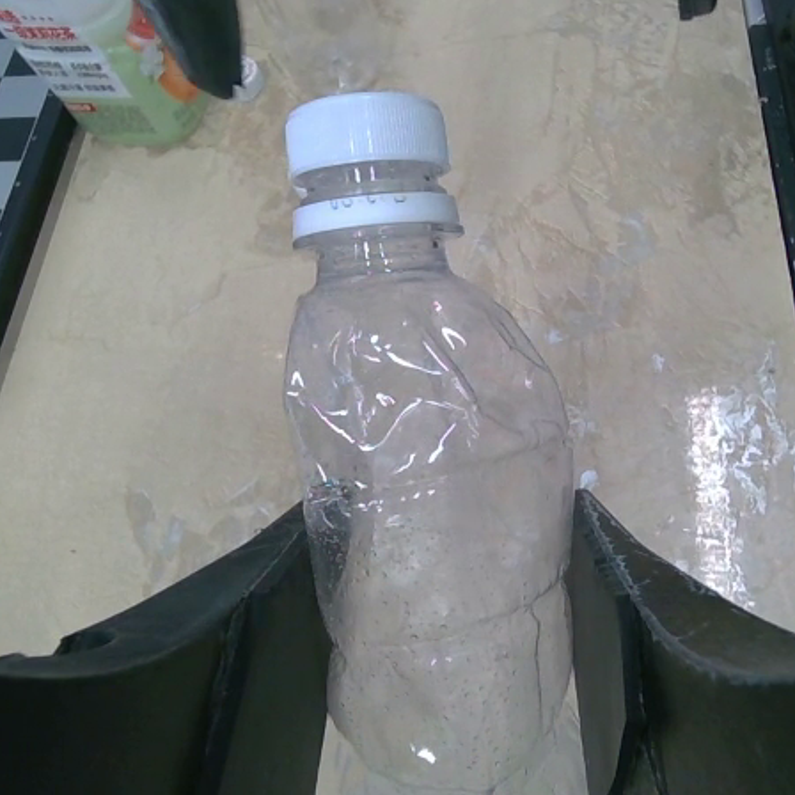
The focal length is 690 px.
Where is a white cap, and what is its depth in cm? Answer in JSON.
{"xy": [371, 125], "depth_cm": 11.5}
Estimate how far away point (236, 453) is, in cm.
34.8
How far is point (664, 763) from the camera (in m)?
0.062
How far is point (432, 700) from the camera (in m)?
0.106
